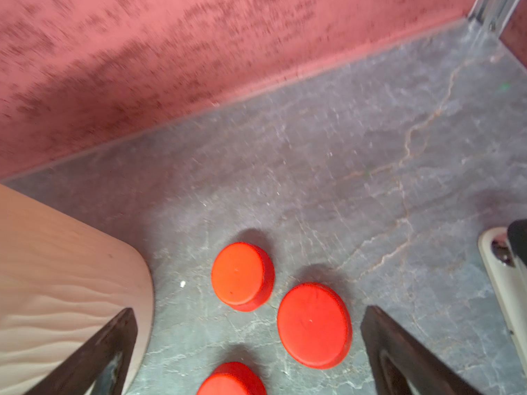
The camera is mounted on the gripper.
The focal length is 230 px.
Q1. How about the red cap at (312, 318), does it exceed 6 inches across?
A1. No.

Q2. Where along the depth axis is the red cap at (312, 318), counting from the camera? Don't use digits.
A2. Nine inches.

